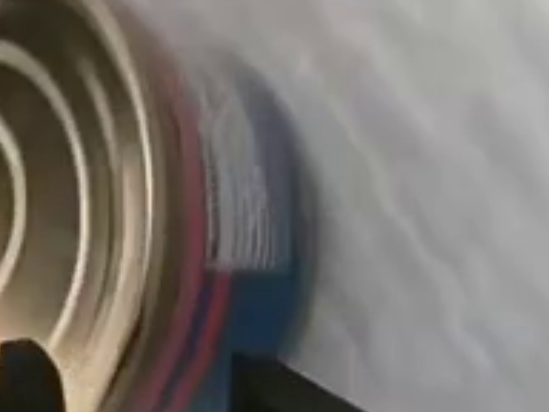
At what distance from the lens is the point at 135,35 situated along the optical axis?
12.8 centimetres

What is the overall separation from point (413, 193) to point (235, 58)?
0.040 m

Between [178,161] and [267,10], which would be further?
[267,10]

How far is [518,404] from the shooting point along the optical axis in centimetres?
13.2

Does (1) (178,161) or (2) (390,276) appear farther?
(2) (390,276)

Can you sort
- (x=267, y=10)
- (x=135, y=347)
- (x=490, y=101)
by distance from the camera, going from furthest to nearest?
(x=267, y=10), (x=490, y=101), (x=135, y=347)

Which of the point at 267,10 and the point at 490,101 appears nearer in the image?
the point at 490,101

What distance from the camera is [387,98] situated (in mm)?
146

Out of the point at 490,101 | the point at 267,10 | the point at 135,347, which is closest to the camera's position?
the point at 135,347

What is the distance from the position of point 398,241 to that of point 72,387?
5.3 centimetres

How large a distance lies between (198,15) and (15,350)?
0.084 metres

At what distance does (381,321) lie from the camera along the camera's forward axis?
143mm

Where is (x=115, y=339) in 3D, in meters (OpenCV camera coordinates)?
(-0.020, 0.017, 0.117)

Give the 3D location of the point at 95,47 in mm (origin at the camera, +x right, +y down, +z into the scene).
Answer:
(-24, -22, 125)

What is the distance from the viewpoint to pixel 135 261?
0.117 metres

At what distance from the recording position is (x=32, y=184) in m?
0.129

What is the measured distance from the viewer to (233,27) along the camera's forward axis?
16.2 centimetres

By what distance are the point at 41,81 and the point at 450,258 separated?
0.207 ft

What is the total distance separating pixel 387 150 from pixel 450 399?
0.121 ft

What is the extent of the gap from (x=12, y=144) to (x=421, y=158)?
6.0 centimetres

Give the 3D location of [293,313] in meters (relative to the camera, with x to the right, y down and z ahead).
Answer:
(0.002, 0.017, 0.149)

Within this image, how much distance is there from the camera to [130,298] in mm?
117

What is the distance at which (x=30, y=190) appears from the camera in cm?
12.9
